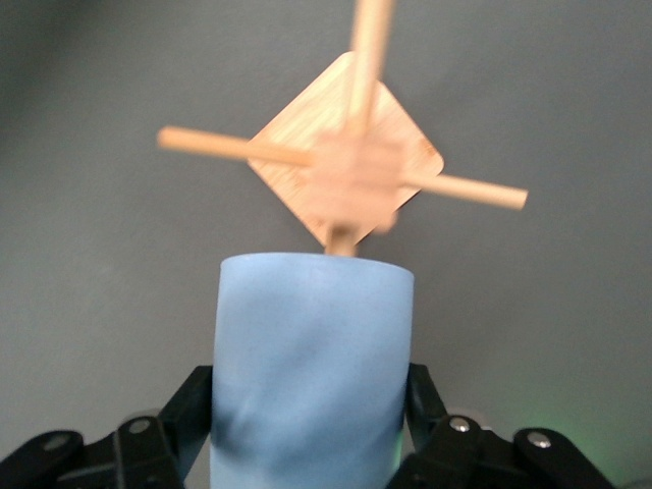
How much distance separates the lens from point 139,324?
0.488m

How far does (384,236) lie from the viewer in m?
0.460

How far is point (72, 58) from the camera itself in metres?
0.420

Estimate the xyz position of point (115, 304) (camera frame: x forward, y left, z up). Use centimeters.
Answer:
(48.2, 26.2, -7.1)

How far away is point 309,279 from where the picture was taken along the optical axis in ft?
0.375

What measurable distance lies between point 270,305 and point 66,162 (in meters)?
0.446

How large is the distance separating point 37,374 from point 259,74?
471 millimetres

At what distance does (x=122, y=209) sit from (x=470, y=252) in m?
0.409

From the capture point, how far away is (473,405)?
50.8 centimetres

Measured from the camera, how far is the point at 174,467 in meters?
0.089

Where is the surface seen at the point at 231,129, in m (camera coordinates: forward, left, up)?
(0.435, 0.107, 0.128)

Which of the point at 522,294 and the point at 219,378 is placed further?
the point at 522,294

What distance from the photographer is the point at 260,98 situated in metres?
0.427

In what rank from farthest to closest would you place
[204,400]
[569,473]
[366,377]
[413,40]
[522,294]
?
1. [522,294]
2. [413,40]
3. [204,400]
4. [366,377]
5. [569,473]

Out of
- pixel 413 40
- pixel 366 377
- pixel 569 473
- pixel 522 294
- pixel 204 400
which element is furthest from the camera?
pixel 522 294

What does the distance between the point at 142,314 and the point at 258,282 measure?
42.7 centimetres

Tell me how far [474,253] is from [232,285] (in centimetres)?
39.2

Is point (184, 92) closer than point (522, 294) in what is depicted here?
Yes

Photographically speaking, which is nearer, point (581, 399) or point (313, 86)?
point (313, 86)

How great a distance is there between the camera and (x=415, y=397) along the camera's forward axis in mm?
132

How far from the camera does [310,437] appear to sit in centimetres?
11.3

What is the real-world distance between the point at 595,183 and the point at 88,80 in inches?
22.63

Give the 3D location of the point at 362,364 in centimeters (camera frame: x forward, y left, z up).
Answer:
(11.7, -1.0, -3.5)
